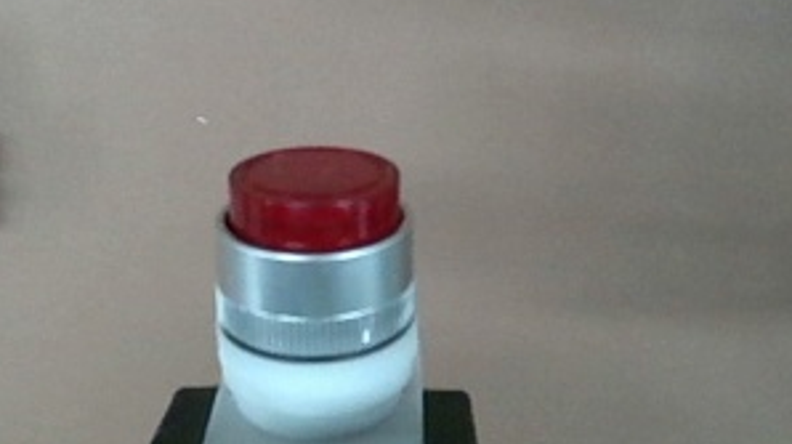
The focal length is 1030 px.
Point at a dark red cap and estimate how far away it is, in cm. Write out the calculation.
Pixel: (296, 198)
Edge pixels: (229, 199), (397, 199)
Apparent size = 397 − 229 = 168 px
Actual size ≈ 2.2 cm
Distance = focal length × actual size ÷ apparent size = 1030 × 2.2 ÷ 168 = 13.5 cm
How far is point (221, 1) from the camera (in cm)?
34.3
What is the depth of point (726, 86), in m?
0.360
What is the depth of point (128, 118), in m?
0.351
